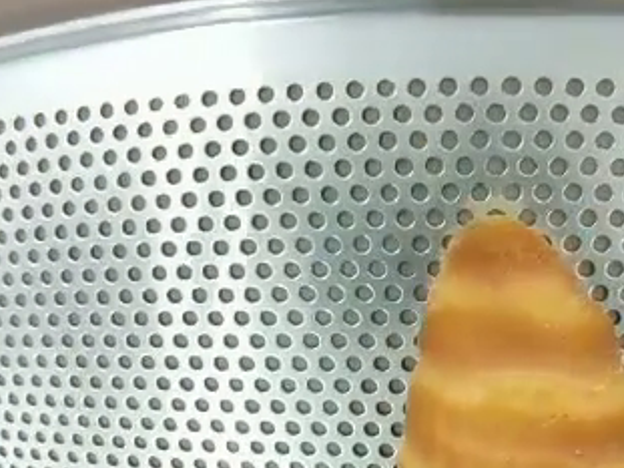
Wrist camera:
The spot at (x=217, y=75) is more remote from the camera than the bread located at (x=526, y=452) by 0.047m.
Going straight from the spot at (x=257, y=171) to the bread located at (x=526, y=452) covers 0.105m.
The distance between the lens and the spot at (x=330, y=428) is 0.214m.
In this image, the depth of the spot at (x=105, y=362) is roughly 0.229m.
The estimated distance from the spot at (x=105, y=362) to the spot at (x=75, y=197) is 0.053m.
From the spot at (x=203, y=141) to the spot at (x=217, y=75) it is 0.019m.
